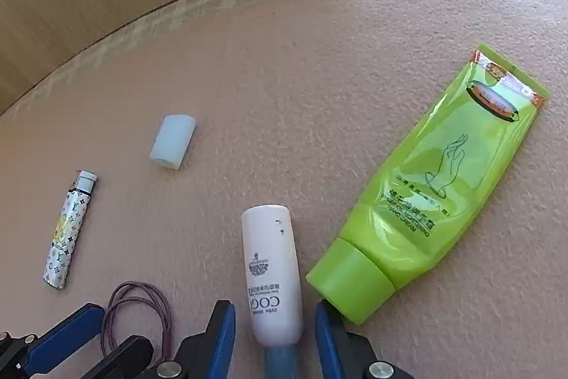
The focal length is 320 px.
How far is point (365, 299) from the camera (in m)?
0.102
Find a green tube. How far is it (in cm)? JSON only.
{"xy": [437, 188], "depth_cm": 10.9}
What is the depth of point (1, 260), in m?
0.232
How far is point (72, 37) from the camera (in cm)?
25.0
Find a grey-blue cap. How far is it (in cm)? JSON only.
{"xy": [284, 368], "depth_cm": 11.3}
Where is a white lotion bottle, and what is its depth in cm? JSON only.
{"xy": [273, 260], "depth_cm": 11.9}
